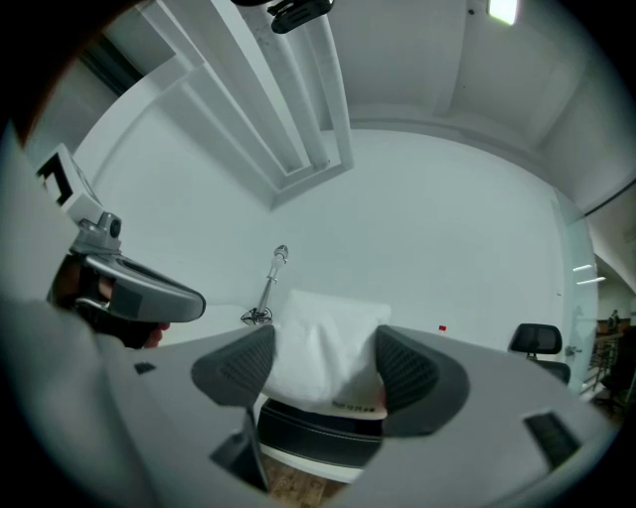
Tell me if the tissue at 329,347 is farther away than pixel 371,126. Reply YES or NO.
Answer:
NO
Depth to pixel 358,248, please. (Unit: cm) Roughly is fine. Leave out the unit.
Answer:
81
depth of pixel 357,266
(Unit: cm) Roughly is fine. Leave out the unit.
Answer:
79
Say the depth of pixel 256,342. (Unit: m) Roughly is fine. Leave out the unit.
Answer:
0.07
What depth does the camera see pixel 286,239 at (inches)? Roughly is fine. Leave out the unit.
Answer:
38
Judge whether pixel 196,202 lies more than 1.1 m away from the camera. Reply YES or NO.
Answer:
NO
